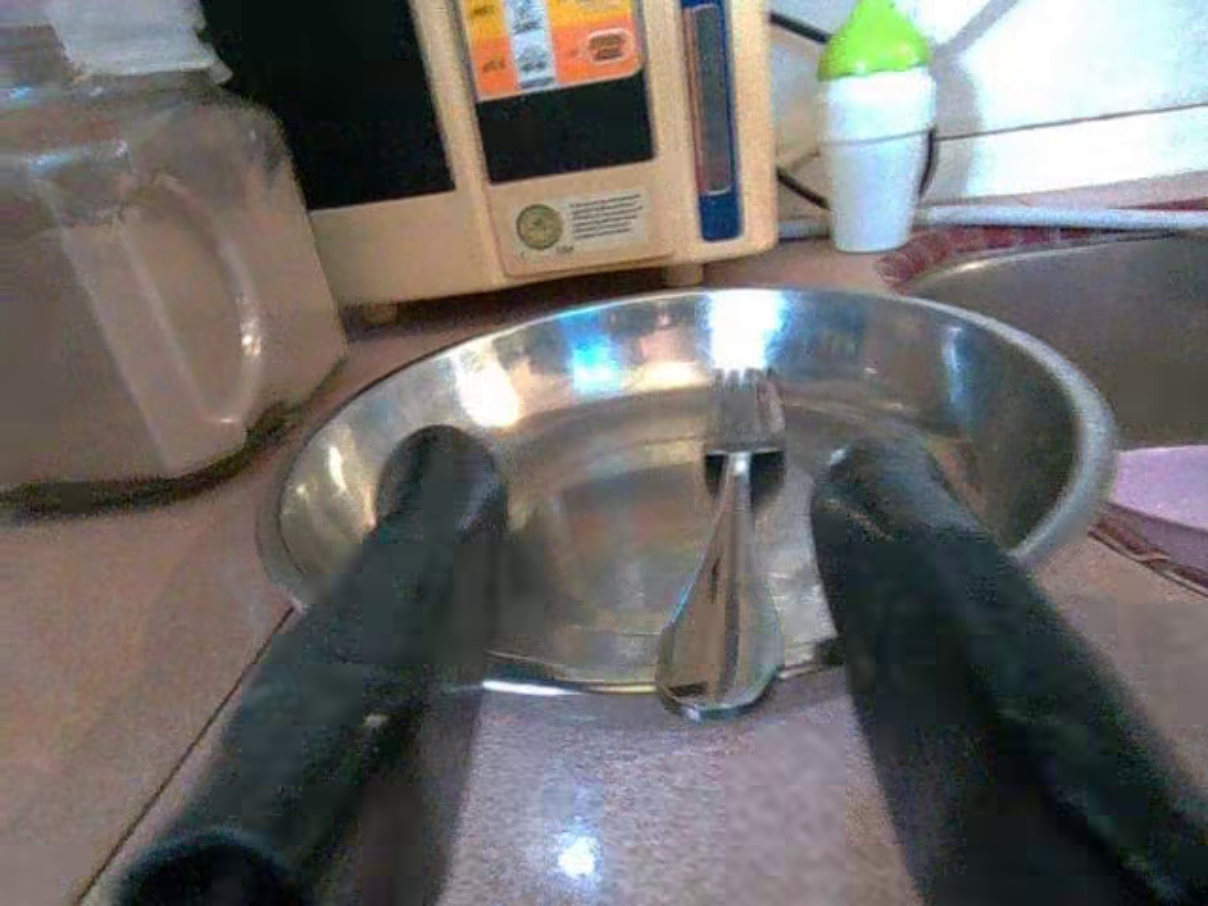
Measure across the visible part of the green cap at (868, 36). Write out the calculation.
Actual size: about 4.0 cm
Edges: (828, 42), (918, 30)
Size in pixels = sqrt((918 - 828)^2 + (42 - 30)^2) = 91 px
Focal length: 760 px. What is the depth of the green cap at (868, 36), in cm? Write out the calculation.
Depth = focal length * actual size / size in pixels = 760 * 4.0 / 91 = 33.4 cm
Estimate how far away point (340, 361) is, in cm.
29.8
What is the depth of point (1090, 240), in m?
0.371
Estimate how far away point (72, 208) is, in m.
0.197
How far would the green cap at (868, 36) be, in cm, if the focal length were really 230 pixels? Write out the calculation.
Depth = focal length * actual size / size in pixels = 230 * 4.0 / 91 = 10.1 cm
